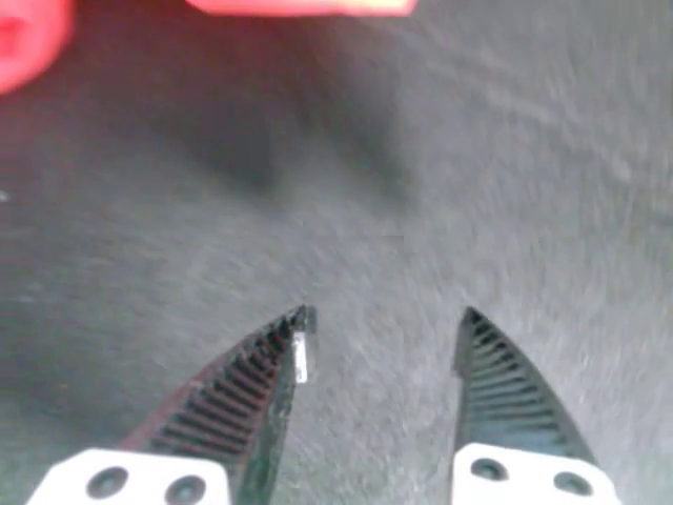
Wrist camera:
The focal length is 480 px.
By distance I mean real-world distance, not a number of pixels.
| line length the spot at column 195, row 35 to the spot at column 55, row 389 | 13.7cm. |
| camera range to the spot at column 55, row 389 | 17.8cm. |
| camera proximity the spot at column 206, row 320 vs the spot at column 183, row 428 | The spot at column 183, row 428. |
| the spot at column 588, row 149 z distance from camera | 15.6cm. |
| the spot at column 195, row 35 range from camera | 15.2cm. |
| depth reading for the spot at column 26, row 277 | 16.9cm. |
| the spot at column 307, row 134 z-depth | 15.6cm. |
